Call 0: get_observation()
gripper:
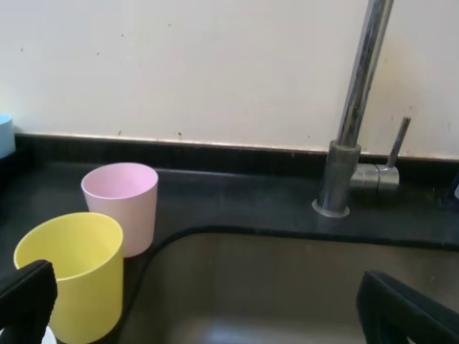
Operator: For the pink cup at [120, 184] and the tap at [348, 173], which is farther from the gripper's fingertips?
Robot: The tap
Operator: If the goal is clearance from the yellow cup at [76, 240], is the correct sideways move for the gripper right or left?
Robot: Right
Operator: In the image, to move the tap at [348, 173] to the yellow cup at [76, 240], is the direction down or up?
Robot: Down
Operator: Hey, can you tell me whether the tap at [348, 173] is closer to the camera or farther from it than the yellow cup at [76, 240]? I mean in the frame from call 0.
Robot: Farther
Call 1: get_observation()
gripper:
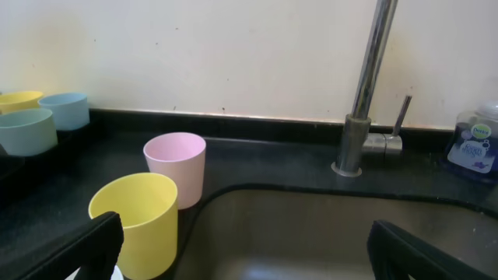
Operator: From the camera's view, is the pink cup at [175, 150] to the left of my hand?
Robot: Yes
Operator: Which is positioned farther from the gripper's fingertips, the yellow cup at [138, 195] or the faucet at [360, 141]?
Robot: The faucet
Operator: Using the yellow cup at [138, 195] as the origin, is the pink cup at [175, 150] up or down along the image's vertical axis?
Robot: Up
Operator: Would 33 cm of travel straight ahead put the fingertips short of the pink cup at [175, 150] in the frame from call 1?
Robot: No
